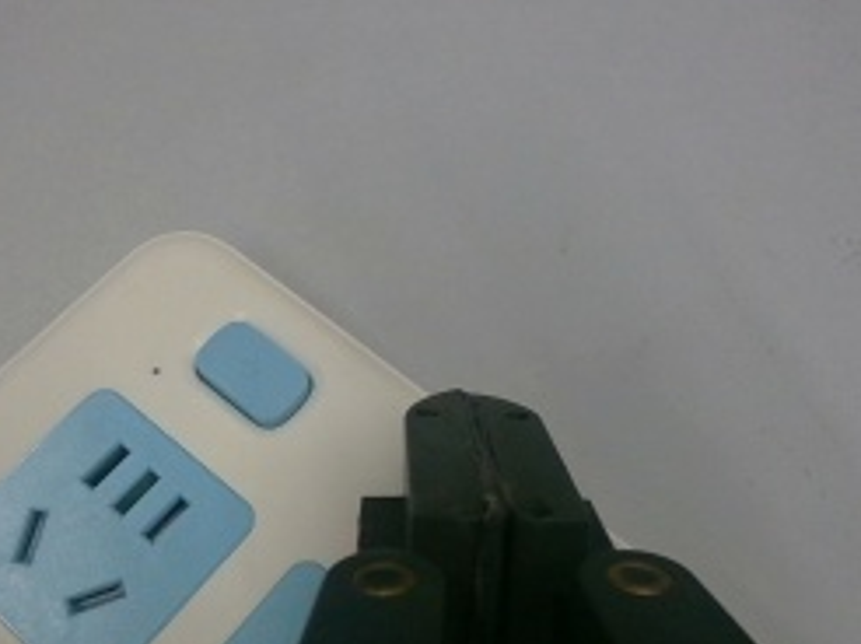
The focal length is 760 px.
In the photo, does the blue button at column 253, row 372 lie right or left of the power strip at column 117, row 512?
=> Right
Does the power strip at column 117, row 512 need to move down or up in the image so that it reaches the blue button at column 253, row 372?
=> Up
